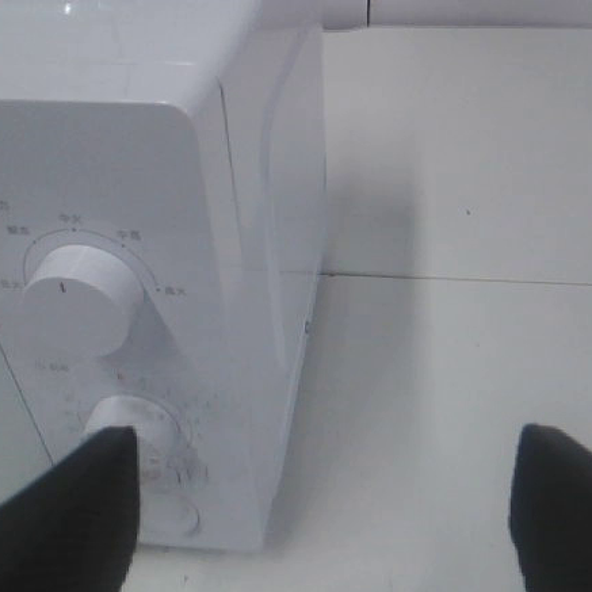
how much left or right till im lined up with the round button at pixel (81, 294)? 3.1 in left
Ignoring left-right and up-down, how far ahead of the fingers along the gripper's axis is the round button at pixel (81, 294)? 4.3 in
